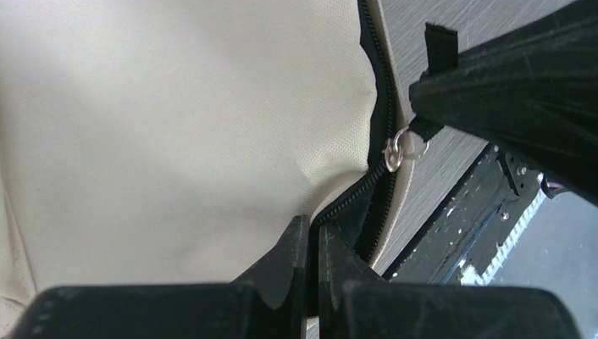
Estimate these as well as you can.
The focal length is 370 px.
Depth to pixel (119,67), please. (in meters) It's 0.172 metres away.
Determine whether pixel (60,76) is located at a distance greater than 0.093 metres from the camera. Yes
For this image, determine the depth of pixel (139,280). (in meters) Close to 0.188 metres.
Let me check the distance from pixel (119,67) to pixel (139,280). (in meters) It comes to 0.104 metres.
How far away does pixel (279,145) sit from the point where this was shot? (in meters) Roughly 0.185 metres from the viewpoint.
Could you tell me how far apart pixel (60,76) and pixel (131,35) really are? (in meters) They're about 0.035 metres apart.
